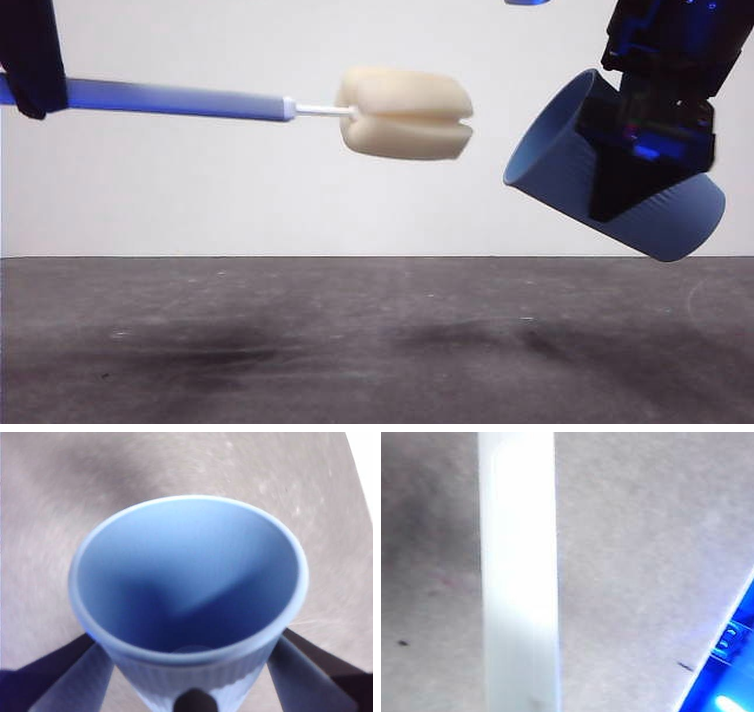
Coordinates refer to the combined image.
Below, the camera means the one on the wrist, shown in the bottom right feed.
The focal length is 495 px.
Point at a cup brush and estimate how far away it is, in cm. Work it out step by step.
Location: (517, 596)
Opposite edges: (484, 640), (558, 639)
Size in pixels = sqrt((558 - 484)**2 + (640 - 639)**2) = 74 px
Actual size ~ 1.7 cm
Distance from the camera = focal length * actual size / size in pixels = 495 * 1.7 / 74 = 11.4 cm
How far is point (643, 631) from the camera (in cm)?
27.5
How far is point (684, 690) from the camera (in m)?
0.27
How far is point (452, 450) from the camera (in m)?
0.28
